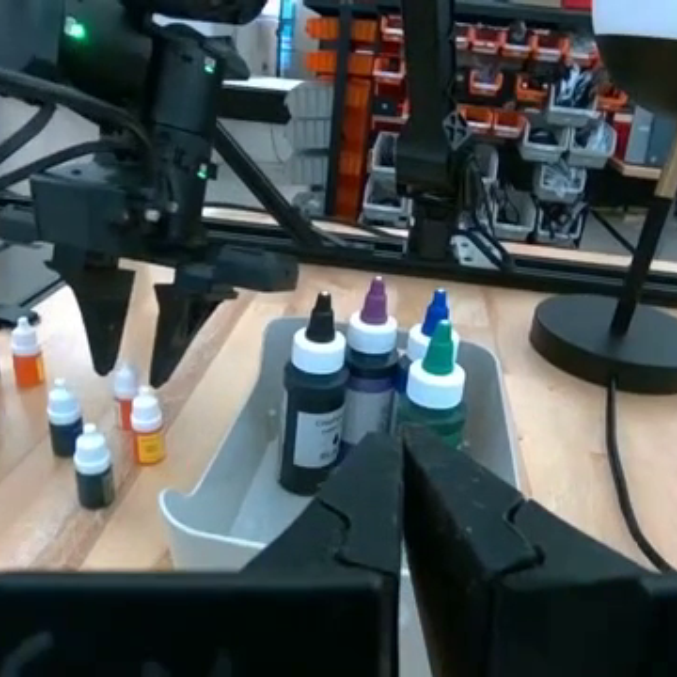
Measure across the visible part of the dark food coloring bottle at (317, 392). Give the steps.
Physical span ≈ 3.1 cm
Edge pixels: (287, 391), (345, 394)
Span in pixels = √((345 − 287)² + (394 − 391)²) = 58 px
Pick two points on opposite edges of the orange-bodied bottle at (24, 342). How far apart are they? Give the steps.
Physical span ≈ 4.8 cm
Edge pixels: (20, 318), (31, 385)
Span in pixels = √((31 − 20)² + (385 − 318)²) = 68 px
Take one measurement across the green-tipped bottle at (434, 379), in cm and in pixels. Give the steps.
Physical span ≈ 2.6 cm
Edge pixels: (409, 373), (462, 386)
Span in pixels = √((462 − 409)² + (386 − 373)²) = 55 px
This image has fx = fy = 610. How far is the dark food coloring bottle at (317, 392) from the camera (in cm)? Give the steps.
Distance = focal length × physical span / span in pixels = 610 × 3.1 / 58 = 32.6 cm
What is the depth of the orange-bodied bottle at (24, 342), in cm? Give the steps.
Distance = focal length × physical span / span in pixels = 610 × 4.8 / 68 = 43.1 cm
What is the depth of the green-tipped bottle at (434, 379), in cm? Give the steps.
Distance = focal length × physical span / span in pixels = 610 × 2.6 / 55 = 28.8 cm
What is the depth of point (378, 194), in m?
2.262
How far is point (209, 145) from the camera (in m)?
0.361
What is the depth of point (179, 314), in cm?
35.7
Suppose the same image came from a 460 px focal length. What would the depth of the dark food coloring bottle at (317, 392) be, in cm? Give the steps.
Distance = focal length × physical span / span in pixels = 460 × 3.1 / 58 = 24.6 cm
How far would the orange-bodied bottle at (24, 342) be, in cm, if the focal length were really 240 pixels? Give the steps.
Distance = focal length × physical span / span in pixels = 240 × 4.8 / 68 = 16.9 cm
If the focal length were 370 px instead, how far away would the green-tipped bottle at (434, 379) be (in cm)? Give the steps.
Distance = focal length × physical span / span in pixels = 370 × 2.6 / 55 = 17.5 cm
